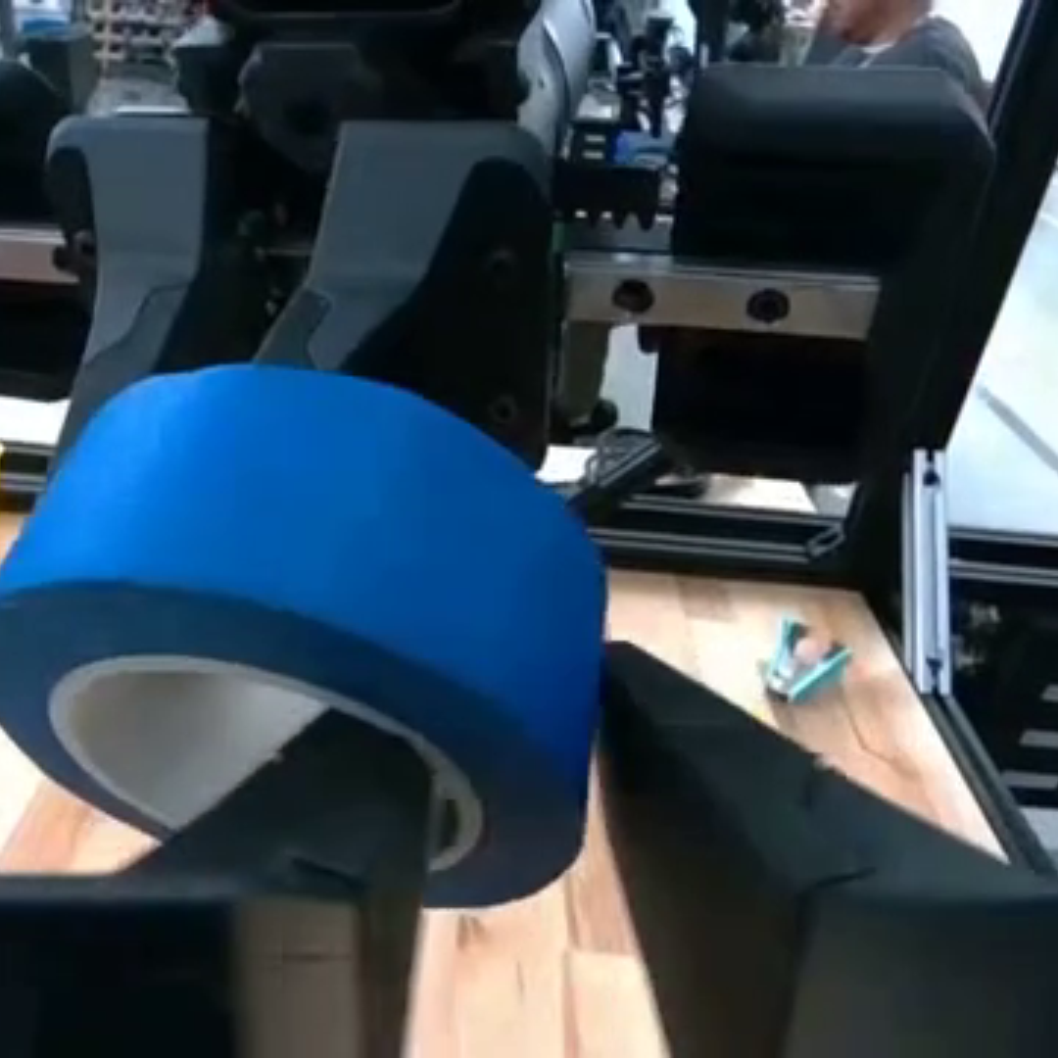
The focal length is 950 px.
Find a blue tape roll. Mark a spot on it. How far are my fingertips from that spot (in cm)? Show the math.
Where the fingertips would meet: at (517, 705), depth ~ 11.0 cm
Blue tape roll: at (295, 556), depth ~ 7.2 cm
Forward = object depth - fingertip depth = 7.2 - 11.0 = -3.8 cm
Right of the fingertips ~ -2.0 cm
Down from the fingertips ~ -1.8 cm
Distance = sqrt(forward**2 + right**2 + down**2) = sqrt((-3.8)**2 + (-2.0)**2 + (-1.8)**2) = 4.7 cm
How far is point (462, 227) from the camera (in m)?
0.127
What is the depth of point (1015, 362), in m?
3.093
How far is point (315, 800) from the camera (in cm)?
6.9
